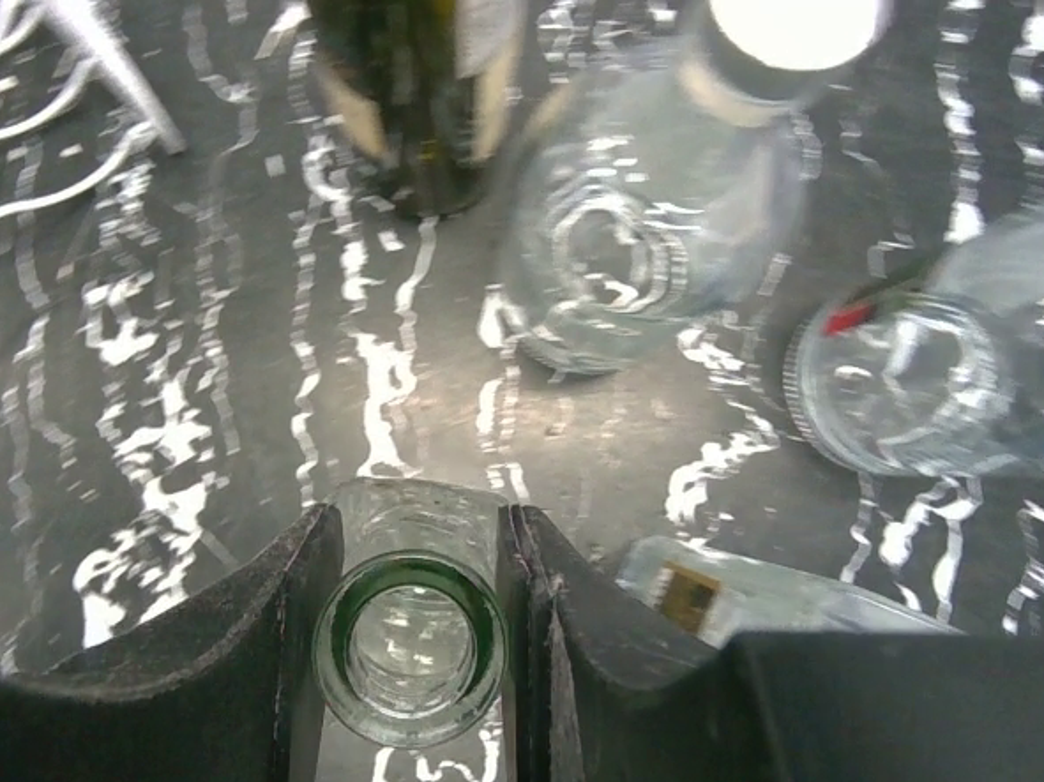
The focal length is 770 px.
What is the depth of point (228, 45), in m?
0.383
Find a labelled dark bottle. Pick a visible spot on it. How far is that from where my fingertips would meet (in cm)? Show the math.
Where the fingertips would meet: pixel (423, 522), depth ≈ 14.9 cm
Labelled dark bottle: pixel (414, 69), depth ≈ 24.1 cm
Ahead = object depth − fingertip depth = 24.1 − 14.9 = 9.2 cm
Right of the fingertips ≈ -0.8 cm
Down from the fingertips ≈ -13.2 cm
Distance = √(ahead² + right² + down²) = √(9.2² + (-0.8)² + (-13.2)²) = 16.1 cm
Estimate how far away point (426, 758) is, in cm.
36.6
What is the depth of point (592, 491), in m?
0.373
